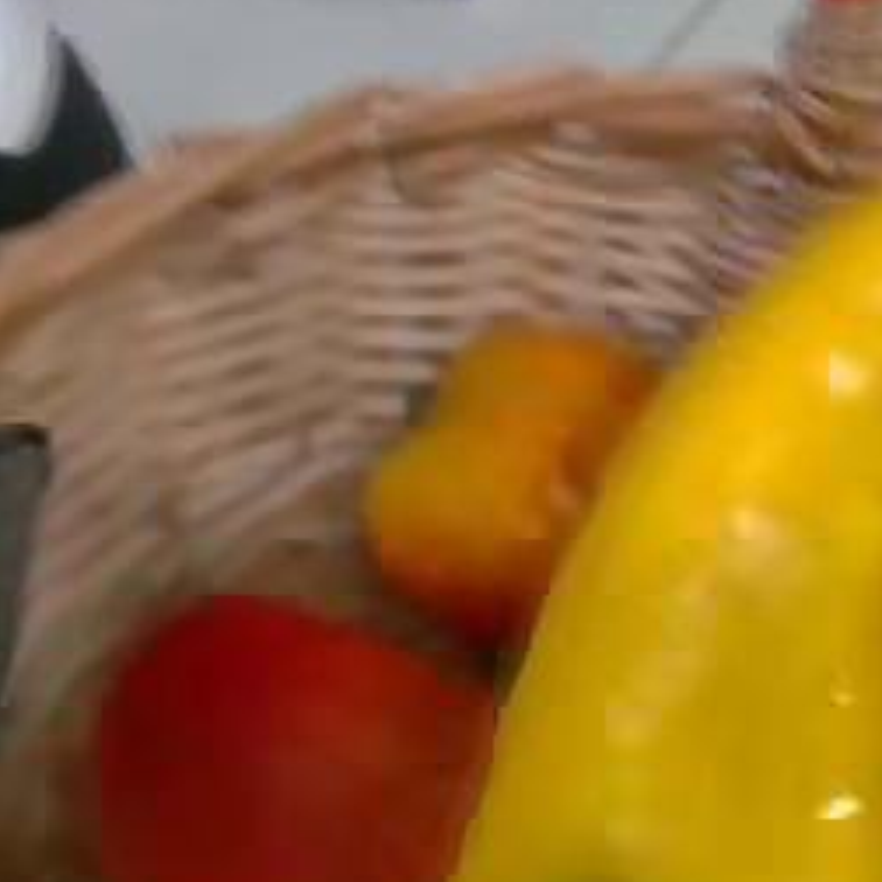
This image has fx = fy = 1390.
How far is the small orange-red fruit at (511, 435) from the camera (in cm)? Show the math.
Actual size ≈ 5.6 cm
Edges: (418, 606), (571, 326)
Size in pixels = √((571 - 418)² + (606 - 326)²) = 319 px
Distance from the camera = focal length × actual size / size in pixels = 1390 × 5.6 / 319 = 24.4 cm
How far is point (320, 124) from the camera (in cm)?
22.5
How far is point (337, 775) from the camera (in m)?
0.191
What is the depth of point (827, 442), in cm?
14.5
